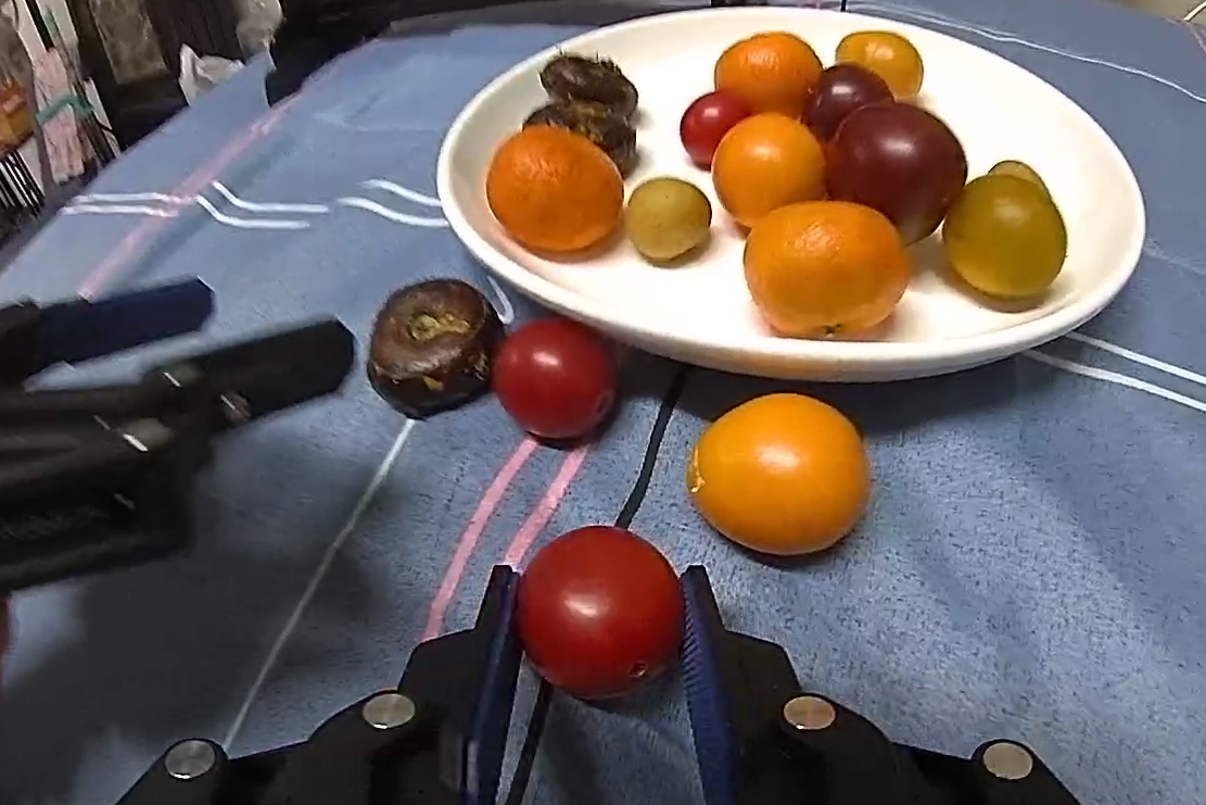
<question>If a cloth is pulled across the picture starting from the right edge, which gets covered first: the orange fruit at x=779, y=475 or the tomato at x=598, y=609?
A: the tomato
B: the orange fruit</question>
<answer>B</answer>
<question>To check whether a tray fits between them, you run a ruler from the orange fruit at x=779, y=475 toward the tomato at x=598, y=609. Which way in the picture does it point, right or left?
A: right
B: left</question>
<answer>B</answer>
